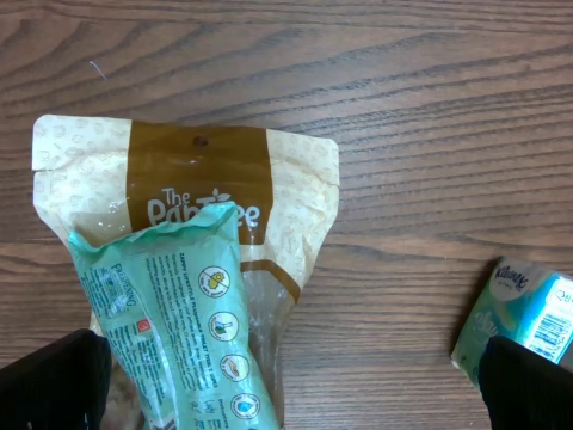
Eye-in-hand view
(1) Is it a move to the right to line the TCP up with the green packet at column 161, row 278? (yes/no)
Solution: No
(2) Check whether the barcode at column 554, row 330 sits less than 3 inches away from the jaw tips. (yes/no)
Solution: No
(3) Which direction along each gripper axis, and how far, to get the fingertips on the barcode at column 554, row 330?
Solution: Right: 5.2 inches, down: 2.5 inches, forward: 3.0 inches
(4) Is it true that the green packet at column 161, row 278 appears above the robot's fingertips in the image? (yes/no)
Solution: Yes
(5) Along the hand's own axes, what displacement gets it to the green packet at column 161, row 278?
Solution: Left: 2.0 inches, down: 0.8 inches, forward: 2.4 inches
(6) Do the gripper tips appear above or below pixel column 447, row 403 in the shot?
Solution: Above
